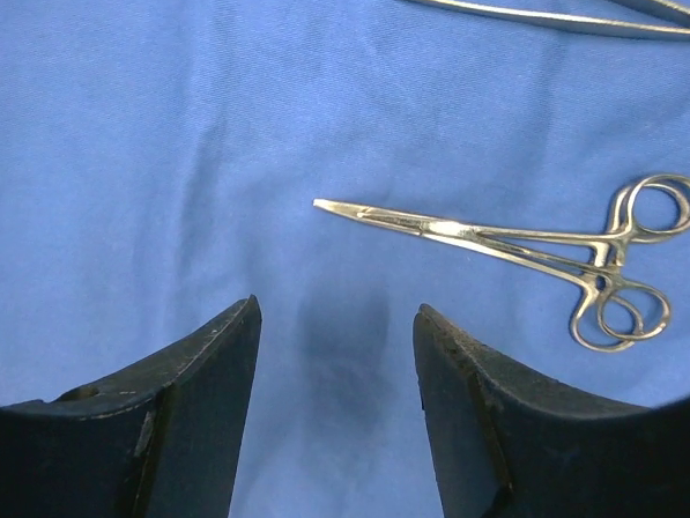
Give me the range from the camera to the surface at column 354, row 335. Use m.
0.186
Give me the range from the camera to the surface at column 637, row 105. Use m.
0.162
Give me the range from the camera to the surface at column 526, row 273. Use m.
0.179
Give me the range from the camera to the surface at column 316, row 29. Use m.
0.156
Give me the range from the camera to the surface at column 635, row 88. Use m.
0.160
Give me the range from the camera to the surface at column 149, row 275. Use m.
0.180
